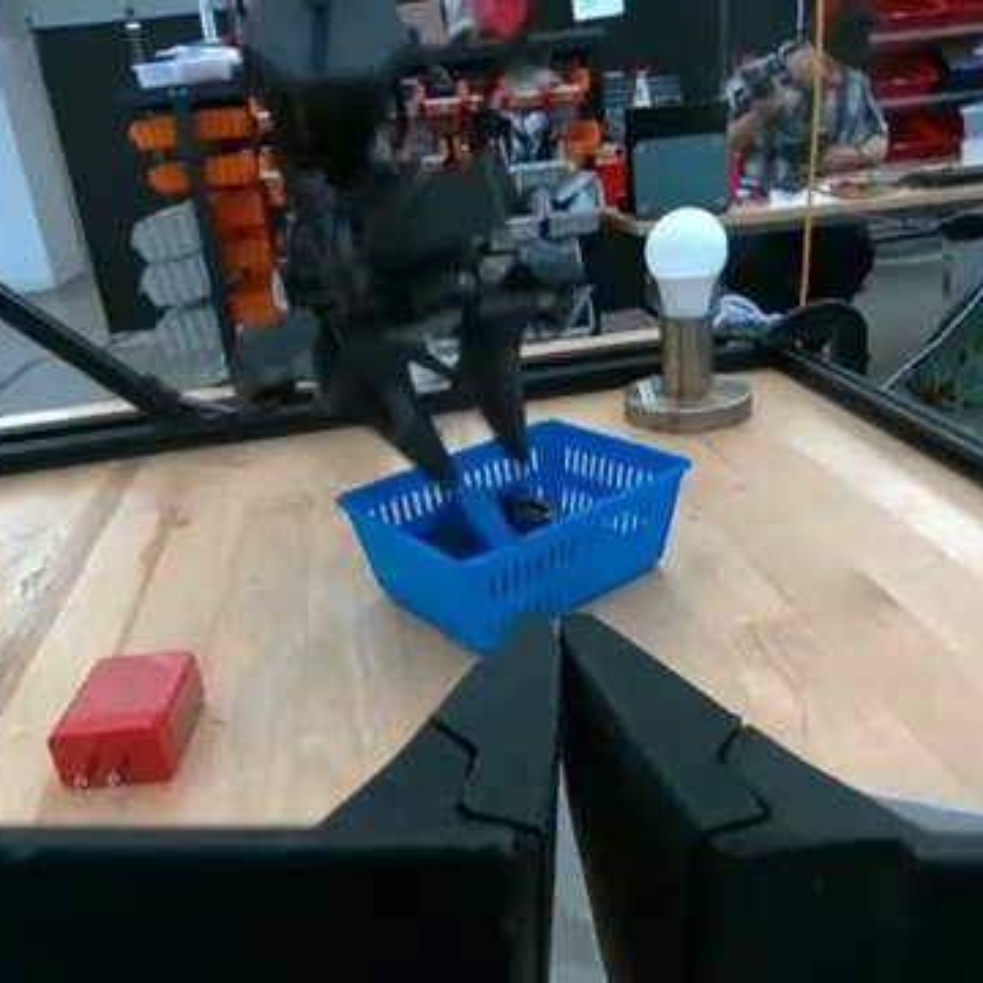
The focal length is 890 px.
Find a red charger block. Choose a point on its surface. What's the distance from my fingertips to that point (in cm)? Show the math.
Where the fingertips would meet: pixel (551, 646), depth: about 10.9 cm
Red charger block: pixel (118, 738), depth: about 34.0 cm
Ahead = object depth - fingertip depth = 34.0 - 10.9 = 23.1 cm
Right of the fingertips: about -14.4 cm
Down from the fingertips: about 7.5 cm
Total distance = sqrt(ahead^2 + right^2 + down^2) = sqrt(23.1^2 + (-14.4)^2 + 7.5^2) = 28.2 cm
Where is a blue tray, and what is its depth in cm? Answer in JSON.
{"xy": [615, 465], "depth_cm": 48.8}
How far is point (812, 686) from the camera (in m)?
0.36
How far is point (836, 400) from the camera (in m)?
0.67
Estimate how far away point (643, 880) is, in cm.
6.9
